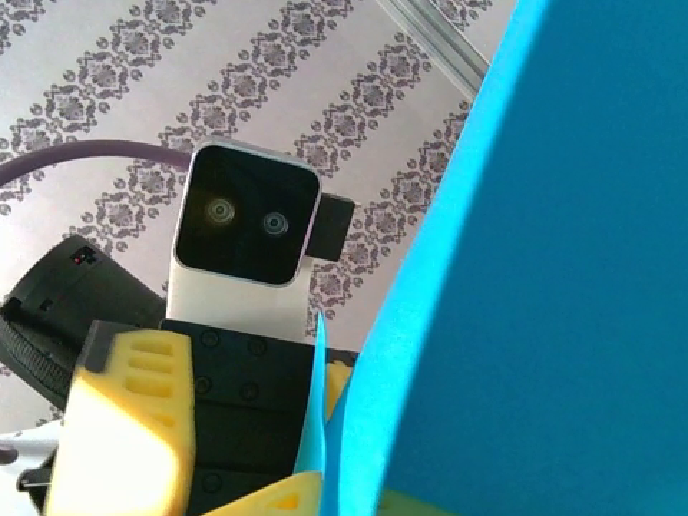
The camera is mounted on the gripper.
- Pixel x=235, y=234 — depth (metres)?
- ~0.188 metres.
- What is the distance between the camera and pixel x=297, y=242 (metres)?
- ~0.193 metres.
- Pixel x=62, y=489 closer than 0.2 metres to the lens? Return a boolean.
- True
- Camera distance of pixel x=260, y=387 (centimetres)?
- ~18.5 centimetres.
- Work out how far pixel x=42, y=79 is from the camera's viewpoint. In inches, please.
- ~27.8 inches.
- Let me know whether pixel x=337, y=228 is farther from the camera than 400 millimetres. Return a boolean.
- False
